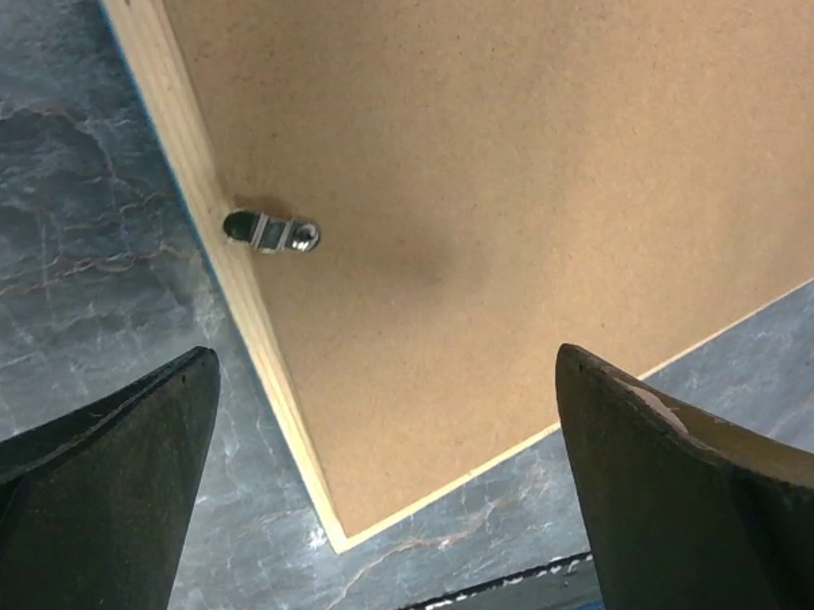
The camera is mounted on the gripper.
Input: Should the TCP slide left or right to align with the brown board seen at (586,148)?
Output: right
Input: Tool tip moves 0.11 meters along its heading. Still short of the brown board seen at (586,148) afterwards?
Output: Nope.
